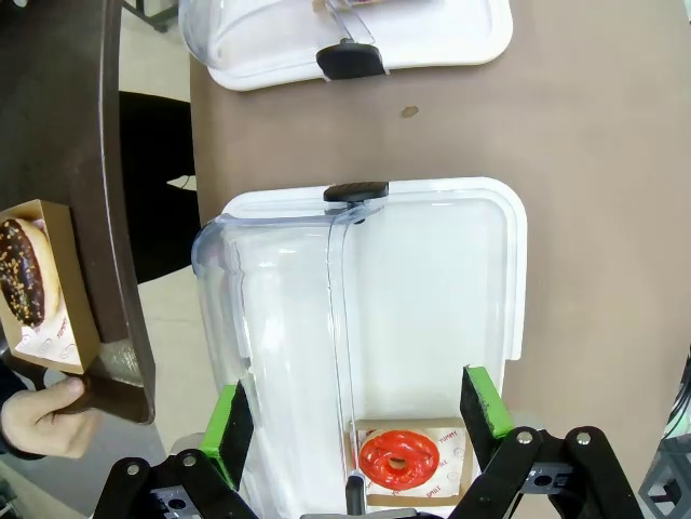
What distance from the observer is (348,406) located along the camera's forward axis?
428 millimetres

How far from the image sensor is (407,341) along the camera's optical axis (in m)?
0.401

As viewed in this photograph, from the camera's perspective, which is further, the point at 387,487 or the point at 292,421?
the point at 292,421

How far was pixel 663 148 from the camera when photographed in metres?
0.302

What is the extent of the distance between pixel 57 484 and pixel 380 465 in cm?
338.2

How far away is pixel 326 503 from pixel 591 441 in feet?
1.618

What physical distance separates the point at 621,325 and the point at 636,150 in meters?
0.190

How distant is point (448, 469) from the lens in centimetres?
42.7

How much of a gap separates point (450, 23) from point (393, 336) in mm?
320

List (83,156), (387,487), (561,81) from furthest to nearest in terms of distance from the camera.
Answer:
(387,487)
(561,81)
(83,156)

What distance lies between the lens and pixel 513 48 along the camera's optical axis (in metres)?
0.316

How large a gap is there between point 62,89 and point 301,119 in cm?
23.2

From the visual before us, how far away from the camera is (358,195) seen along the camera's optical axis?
0.309 m

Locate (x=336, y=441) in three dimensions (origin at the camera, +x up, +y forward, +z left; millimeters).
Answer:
(-217, 450, 11)

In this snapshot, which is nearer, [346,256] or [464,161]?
[464,161]

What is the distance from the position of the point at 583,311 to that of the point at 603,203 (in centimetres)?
11.6

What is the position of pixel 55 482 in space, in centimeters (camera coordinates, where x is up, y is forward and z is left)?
(-178.6, 220.6, 237.8)

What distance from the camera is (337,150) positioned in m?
0.375

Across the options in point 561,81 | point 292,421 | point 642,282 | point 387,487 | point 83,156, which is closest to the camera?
point 83,156

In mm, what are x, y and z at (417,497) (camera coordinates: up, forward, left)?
(-299, 437, -93)

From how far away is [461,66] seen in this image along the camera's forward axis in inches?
13.06

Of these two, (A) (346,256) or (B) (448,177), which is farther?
(A) (346,256)

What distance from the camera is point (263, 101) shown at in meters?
0.378
